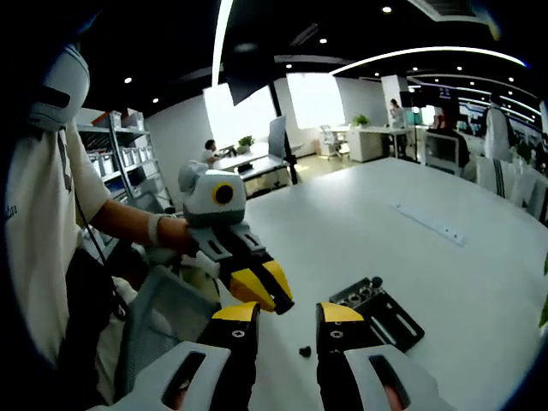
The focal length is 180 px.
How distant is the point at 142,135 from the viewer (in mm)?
2278

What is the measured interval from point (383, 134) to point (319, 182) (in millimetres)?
4109

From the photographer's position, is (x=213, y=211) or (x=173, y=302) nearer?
(x=213, y=211)

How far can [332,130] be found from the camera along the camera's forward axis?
14.068 ft

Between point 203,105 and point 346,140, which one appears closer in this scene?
point 203,105

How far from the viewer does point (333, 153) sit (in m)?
4.597

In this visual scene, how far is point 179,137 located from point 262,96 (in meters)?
2.249

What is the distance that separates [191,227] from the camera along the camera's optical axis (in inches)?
7.83

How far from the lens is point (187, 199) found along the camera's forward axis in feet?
0.618

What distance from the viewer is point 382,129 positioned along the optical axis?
318.4 centimetres

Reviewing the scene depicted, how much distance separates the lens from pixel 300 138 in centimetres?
469.8

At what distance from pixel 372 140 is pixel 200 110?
4.128m

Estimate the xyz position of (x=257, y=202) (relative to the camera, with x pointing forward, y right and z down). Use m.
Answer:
(0.801, -0.114, -0.071)

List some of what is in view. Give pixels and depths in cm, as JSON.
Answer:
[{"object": "vise", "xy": [377, 312], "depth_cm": 23.0}, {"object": "loose stopper", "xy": [304, 349], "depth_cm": 22.4}]

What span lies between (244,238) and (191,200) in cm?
7.7

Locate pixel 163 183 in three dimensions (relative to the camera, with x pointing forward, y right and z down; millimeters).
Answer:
(2952, -2316, -681)

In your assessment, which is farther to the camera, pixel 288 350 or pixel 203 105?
pixel 203 105

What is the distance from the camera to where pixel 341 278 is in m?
0.351
